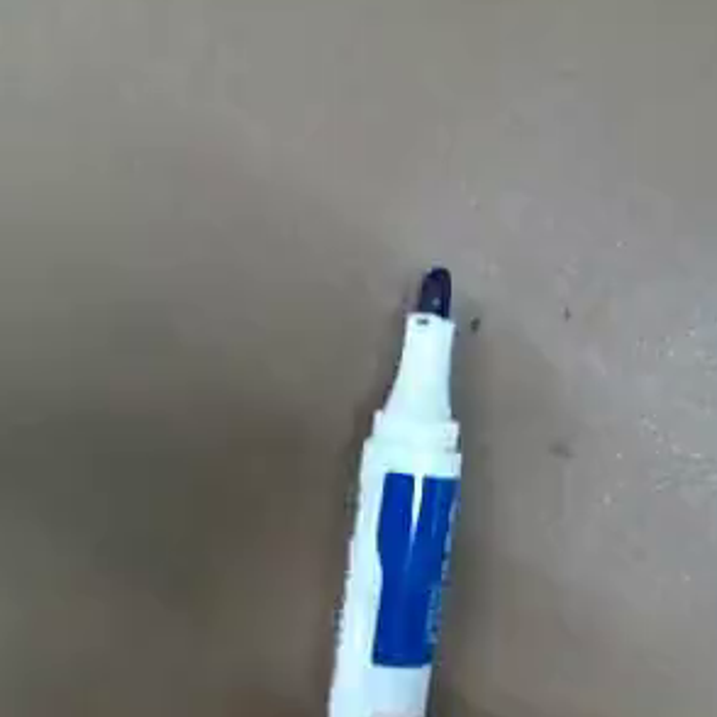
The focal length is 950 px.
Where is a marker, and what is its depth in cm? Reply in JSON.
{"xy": [384, 713], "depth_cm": 13.9}
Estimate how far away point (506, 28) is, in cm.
14.1
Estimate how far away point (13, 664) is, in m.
0.151
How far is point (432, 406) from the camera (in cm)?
13.7
